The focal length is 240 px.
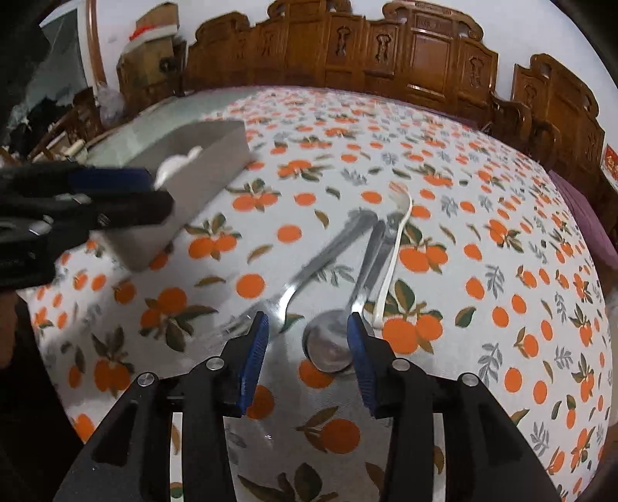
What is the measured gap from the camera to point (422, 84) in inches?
32.31

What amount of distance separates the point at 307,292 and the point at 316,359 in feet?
0.157

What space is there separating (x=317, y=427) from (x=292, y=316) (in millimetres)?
73

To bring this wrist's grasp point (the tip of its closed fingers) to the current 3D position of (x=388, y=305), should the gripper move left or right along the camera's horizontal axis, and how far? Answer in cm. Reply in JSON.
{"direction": "right", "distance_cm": 5.4}

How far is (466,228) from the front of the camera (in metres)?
0.201

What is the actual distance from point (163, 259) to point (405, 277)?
203 mm

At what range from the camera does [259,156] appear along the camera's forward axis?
287mm

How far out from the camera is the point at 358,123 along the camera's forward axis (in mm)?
369

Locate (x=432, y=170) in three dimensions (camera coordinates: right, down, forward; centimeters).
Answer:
(16.6, -12.0, 26.8)

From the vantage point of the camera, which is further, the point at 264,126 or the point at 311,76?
the point at 311,76

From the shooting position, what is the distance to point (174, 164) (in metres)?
0.248

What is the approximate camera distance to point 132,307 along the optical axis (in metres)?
0.154

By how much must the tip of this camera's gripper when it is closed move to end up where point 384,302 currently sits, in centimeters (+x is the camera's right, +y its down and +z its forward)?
(5.0, -0.9, 2.2)

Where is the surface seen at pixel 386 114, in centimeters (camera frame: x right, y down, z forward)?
(16.9, -31.2, 41.9)

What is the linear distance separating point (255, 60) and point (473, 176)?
152.0cm

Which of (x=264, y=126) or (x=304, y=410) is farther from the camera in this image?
(x=264, y=126)

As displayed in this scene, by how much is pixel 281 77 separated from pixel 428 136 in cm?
120.1

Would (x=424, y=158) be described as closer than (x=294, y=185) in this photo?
No

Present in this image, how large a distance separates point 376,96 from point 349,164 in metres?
1.027

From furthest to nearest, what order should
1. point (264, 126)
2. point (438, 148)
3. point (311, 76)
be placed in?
point (311, 76) > point (264, 126) > point (438, 148)

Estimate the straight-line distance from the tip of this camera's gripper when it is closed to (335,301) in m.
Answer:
0.035

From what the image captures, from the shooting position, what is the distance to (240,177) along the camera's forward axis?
0.844 feet

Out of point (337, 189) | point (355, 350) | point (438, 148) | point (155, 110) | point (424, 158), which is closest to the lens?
point (355, 350)

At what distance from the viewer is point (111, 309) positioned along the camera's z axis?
151 mm

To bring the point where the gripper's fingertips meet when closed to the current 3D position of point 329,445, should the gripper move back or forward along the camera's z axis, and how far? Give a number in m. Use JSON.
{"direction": "back", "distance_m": 0.028}

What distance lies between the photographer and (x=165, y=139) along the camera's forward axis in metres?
0.252

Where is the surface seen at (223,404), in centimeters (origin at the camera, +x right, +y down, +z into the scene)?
(-2.7, 4.7, 6.3)
